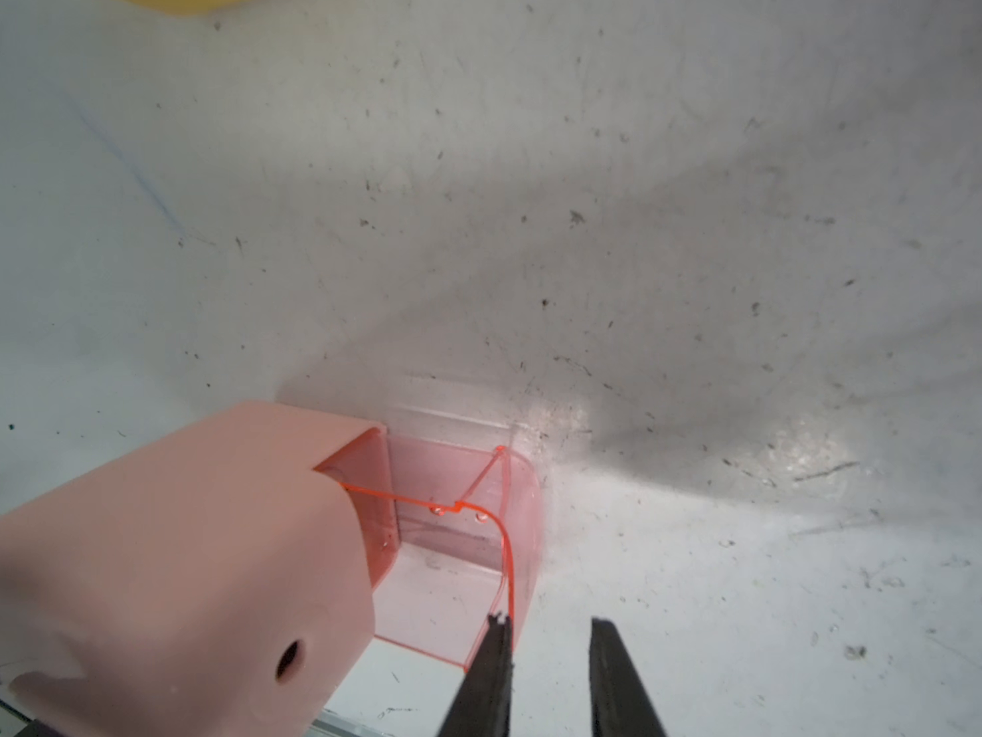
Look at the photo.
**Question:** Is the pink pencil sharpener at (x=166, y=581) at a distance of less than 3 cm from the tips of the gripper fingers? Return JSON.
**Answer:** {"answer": false}

